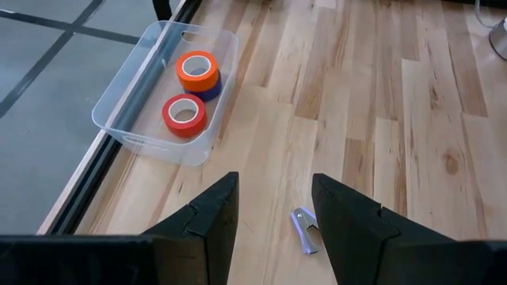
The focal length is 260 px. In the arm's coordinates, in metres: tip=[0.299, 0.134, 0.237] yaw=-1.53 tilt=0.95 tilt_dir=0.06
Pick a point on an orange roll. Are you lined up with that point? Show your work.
Orange roll: at (198, 70)
Where the gripper would land, going straight down: (268, 272)
Offset right in the image: about -0.102 m
Offset up in the image: about 0.271 m
Image right, in the arm's axes = (cos(yaw), sin(yaw)) = (cos(-1.53), sin(-1.53)) = (0.041, -0.999)
Image up, in the arm's axes = (-sin(yaw), cos(yaw)) = (0.999, 0.041)
Move = offset right * image right + offset up * image up = -0.102 * (0.041, -0.999) + 0.271 * (0.999, 0.041) = (0.267, 0.113) m
Goal = tip + move = (0.299, 0.134) + (0.267, 0.113) = (0.566, 0.247) m
Length of the move = sqrt(0.267^2 + 0.113^2) = 0.290 m
Lined up (within 0.02 m)? 0.290 >= 0.02, so no
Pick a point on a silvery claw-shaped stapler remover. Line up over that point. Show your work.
Silvery claw-shaped stapler remover: at (305, 230)
Where the gripper would land, going straight down: (268, 272)
Offset right in the image: about 0.046 m
Offset up in the image: about 0.043 m
Image right, in the arm's axes = (cos(yaw), sin(yaw)) = (cos(-1.53), sin(-1.53)) = (0.041, -0.999)
Image up, in the arm's axes = (-sin(yaw), cos(yaw)) = (0.999, 0.041)
Move = offset right * image right + offset up * image up = 0.046 * (0.041, -0.999) + 0.043 * (0.999, 0.041) = (0.045, -0.044) m
Goal = tip + move = (0.299, 0.134) + (0.045, -0.044) = (0.344, 0.090) m
Length of the move = sqrt(0.045^2 + (-0.044)^2) = 0.063 m
Already lined up (within 0.02 m)? 0.063 >= 0.02, so no
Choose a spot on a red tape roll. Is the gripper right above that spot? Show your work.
Red tape roll: at (184, 113)
Where the gripper would land, going straight down: (268, 272)
Offset right in the image: about -0.123 m
Offset up in the image: about 0.215 m
Image right, in the arm's axes = (cos(yaw), sin(yaw)) = (cos(-1.53), sin(-1.53)) = (0.041, -0.999)
Image up, in the arm's axes = (-sin(yaw), cos(yaw)) = (0.999, 0.041)
Move = offset right * image right + offset up * image up = -0.123 * (0.041, -0.999) + 0.215 * (0.999, 0.041) = (0.210, 0.132) m
Goal = tip + move = (0.299, 0.134) + (0.210, 0.132) = (0.509, 0.266) m
Length of the move = sqrt(0.210^2 + 0.132^2) = 0.248 m
Lined up (within 0.02 m)? 0.248 >= 0.02, so no
